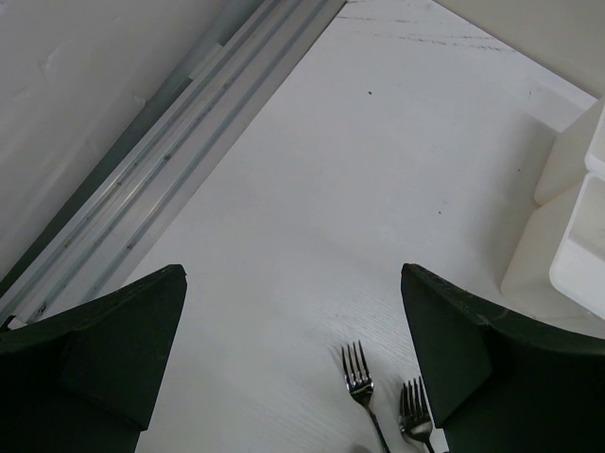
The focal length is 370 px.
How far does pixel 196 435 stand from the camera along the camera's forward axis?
33.2 cm

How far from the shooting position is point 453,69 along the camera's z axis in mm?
519

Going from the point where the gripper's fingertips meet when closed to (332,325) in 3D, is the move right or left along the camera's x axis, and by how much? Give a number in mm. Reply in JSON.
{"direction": "right", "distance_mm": 34}

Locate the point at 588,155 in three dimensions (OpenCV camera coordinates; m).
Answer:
(0.300, -0.081, 0.387)

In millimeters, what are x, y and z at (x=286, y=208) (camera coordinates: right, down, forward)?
(-20, -27, 413)

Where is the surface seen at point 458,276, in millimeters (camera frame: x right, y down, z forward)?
(176, 51, 422)

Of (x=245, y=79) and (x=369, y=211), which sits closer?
(x=369, y=211)

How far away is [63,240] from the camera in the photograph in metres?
0.394

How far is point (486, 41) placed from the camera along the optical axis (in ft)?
1.789

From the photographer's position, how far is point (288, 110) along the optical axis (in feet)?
1.488

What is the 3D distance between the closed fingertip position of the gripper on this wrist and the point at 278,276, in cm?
24.1

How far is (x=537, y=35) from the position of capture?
522 millimetres

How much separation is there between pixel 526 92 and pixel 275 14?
1.234 feet

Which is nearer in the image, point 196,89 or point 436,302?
point 436,302

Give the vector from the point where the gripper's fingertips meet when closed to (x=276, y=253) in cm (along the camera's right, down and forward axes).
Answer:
(-2.5, 0.7, 24.6)

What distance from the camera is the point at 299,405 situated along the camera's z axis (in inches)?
13.91

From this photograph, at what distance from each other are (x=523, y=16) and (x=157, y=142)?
52.4 centimetres

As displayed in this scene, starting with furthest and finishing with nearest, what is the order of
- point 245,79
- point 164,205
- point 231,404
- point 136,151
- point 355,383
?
point 245,79 > point 136,151 > point 164,205 > point 355,383 > point 231,404

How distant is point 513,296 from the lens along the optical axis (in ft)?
1.329

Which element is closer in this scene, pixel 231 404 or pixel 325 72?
pixel 231 404

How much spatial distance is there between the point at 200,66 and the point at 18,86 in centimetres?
25.2

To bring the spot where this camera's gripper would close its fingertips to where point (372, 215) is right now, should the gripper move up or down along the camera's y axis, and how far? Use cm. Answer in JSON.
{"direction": "up", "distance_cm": 3.5}

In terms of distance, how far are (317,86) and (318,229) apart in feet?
0.635

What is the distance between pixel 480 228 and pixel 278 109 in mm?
286

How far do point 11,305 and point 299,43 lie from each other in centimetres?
45.6

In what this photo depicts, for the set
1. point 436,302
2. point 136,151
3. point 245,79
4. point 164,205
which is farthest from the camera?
point 245,79

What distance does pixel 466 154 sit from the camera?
1.562 feet
